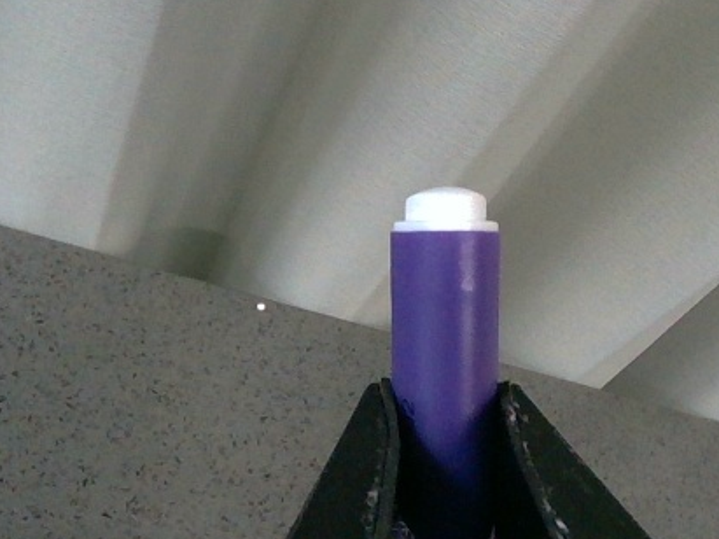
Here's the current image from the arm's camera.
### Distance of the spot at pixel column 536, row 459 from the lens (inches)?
3.2 inches

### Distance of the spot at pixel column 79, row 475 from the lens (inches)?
10.2 inches

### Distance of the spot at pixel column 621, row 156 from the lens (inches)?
13.7 inches

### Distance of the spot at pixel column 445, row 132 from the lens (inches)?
11.4 inches

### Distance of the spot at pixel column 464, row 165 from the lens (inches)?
11.7 inches

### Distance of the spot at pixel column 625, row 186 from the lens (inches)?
13.9 inches

